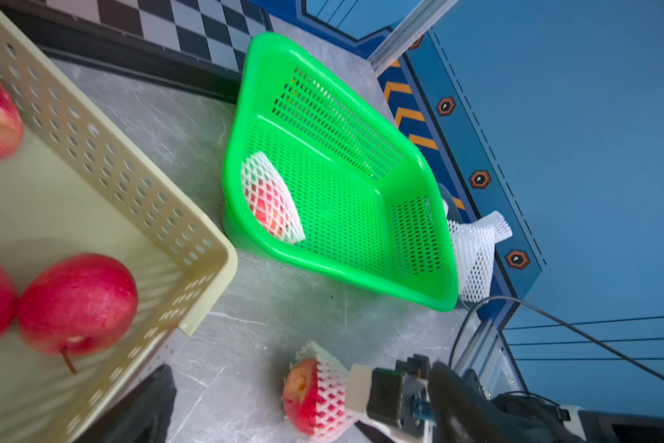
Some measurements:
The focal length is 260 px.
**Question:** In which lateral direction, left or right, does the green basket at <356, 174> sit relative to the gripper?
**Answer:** Right

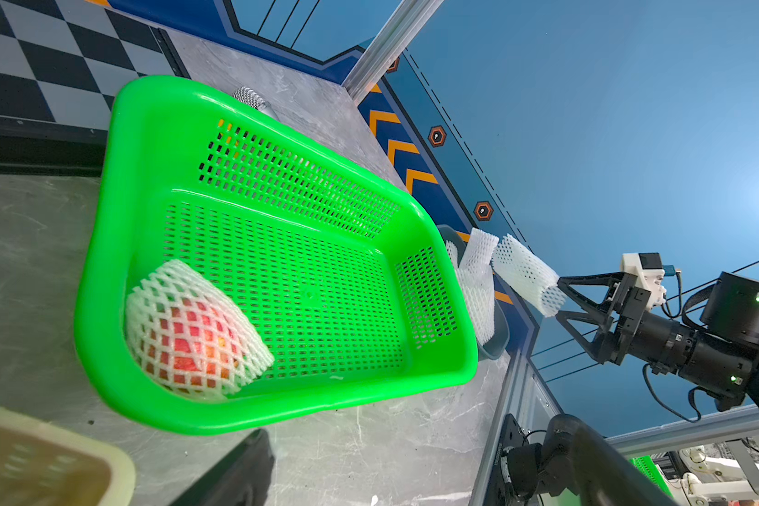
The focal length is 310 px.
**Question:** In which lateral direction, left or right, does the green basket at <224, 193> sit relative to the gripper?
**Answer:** Left

